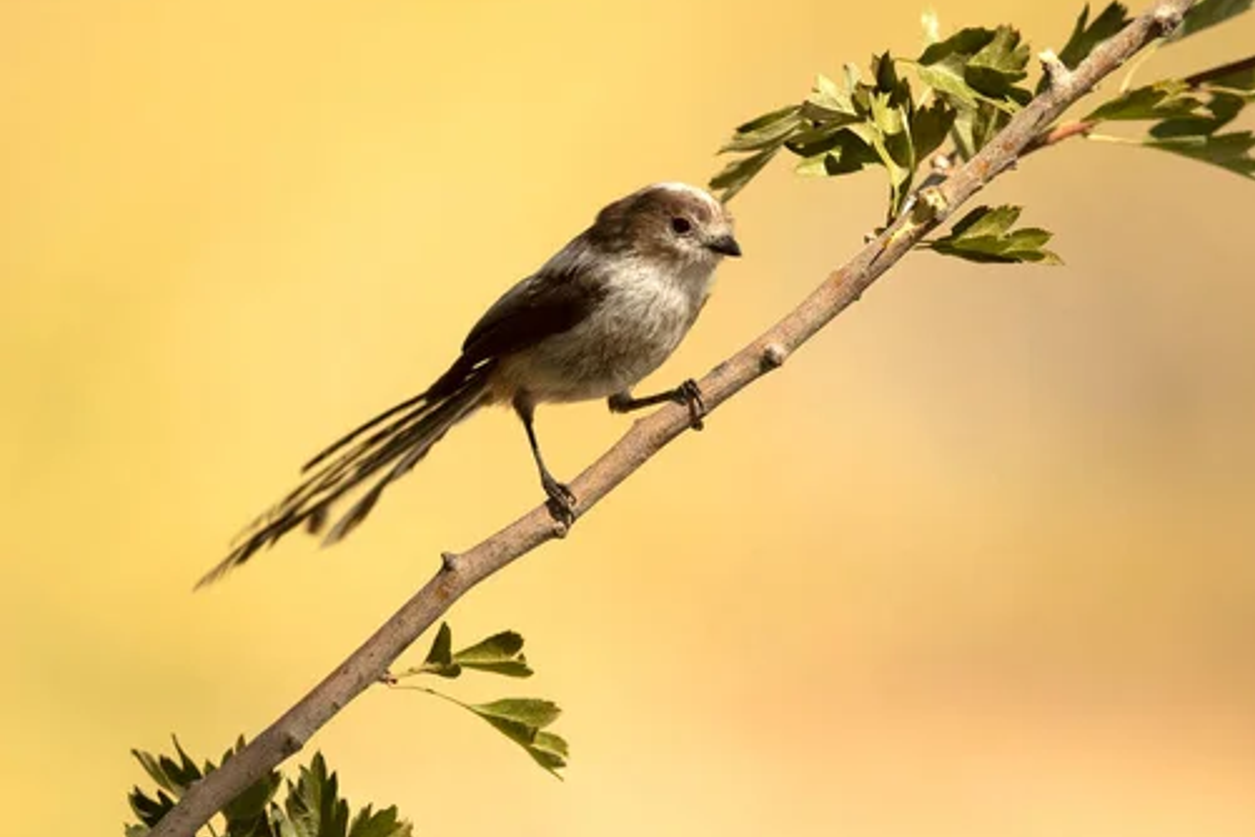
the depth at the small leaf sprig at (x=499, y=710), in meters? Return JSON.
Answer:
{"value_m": 0.540}
